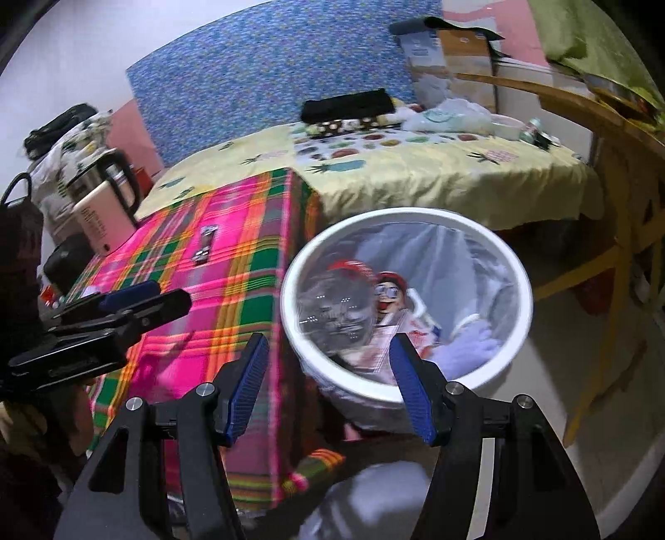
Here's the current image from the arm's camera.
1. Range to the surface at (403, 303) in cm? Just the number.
28.9
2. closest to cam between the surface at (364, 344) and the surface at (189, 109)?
surface at (364, 344)
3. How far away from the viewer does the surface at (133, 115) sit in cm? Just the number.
100.7
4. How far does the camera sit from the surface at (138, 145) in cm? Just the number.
112.7
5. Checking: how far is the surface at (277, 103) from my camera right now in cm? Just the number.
117.6
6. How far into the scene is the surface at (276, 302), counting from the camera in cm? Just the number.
25.0
